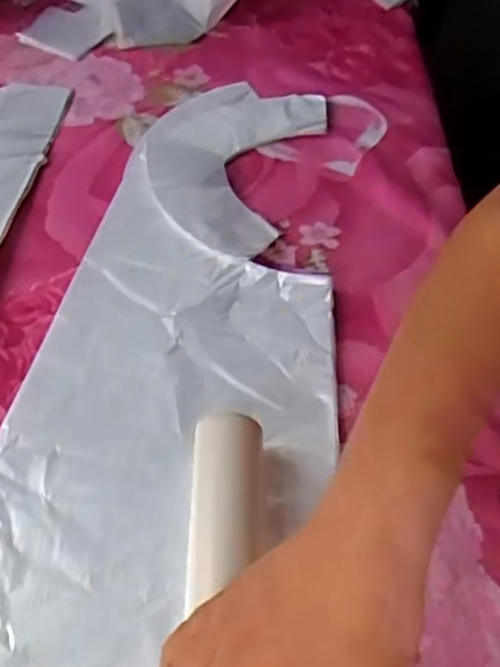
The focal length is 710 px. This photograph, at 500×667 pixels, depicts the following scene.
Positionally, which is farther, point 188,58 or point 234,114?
point 188,58

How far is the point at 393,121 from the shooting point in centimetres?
66.3

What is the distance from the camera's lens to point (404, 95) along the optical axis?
2.265 feet

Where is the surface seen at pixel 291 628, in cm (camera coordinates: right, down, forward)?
(1.5, 11.2, 27.4)

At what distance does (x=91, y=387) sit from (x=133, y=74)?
1.278 ft

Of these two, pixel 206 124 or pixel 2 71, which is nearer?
pixel 206 124

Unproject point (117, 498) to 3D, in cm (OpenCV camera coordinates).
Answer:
(-7.7, 9.6, 41.0)

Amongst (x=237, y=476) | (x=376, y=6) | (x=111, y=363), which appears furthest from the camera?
(x=376, y=6)

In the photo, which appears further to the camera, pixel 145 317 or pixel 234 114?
pixel 234 114

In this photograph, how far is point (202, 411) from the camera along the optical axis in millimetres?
449

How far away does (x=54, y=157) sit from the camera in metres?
0.621

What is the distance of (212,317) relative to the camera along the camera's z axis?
1.631 feet

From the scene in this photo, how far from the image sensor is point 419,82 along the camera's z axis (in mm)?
710

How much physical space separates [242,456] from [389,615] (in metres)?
0.138

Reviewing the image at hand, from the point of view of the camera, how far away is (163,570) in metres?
0.382

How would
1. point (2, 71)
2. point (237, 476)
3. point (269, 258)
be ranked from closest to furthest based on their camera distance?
point (237, 476) → point (269, 258) → point (2, 71)

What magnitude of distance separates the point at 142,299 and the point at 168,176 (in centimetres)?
12.8

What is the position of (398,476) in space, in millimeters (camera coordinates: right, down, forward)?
(60, 59, 299)

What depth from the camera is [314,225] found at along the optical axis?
56.8cm

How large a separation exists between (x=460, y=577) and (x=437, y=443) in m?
0.124

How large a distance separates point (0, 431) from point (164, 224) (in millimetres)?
208

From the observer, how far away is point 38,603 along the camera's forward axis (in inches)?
14.62

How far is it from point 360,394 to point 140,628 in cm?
19.6
